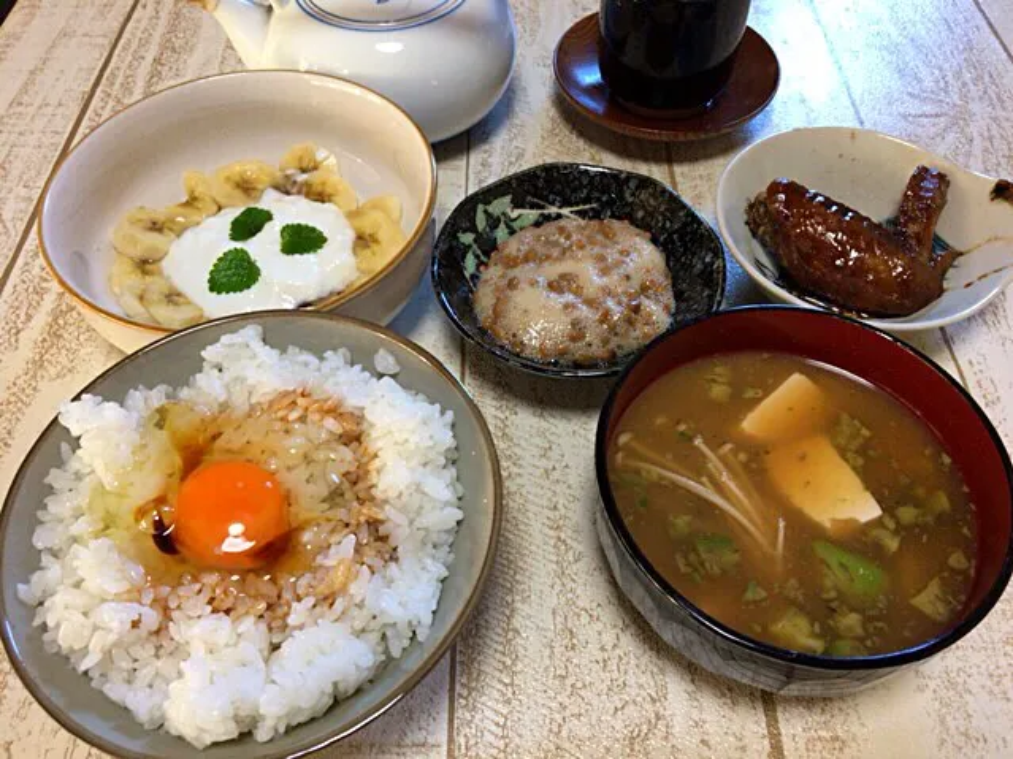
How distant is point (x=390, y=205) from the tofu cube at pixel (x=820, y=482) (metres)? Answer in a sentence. The Euclidean distance from the tofu cube at pixel (x=820, y=482) to point (x=390, y=205) measures 0.187 m.
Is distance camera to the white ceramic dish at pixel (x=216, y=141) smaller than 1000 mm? yes
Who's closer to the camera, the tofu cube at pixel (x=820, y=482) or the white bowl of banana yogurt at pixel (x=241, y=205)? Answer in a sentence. Of the tofu cube at pixel (x=820, y=482) and the white bowl of banana yogurt at pixel (x=241, y=205), the one in front from the camera's view is the tofu cube.
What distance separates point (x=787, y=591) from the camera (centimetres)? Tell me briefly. Point (x=787, y=591) sits 31.7 cm from the camera.
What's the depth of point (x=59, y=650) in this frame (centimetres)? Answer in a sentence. The estimated depth of point (x=59, y=650) from the camera is 30.7 cm.
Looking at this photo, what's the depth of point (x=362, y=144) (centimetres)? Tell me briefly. Point (x=362, y=144) lies at roughly 44.7 cm from the camera.
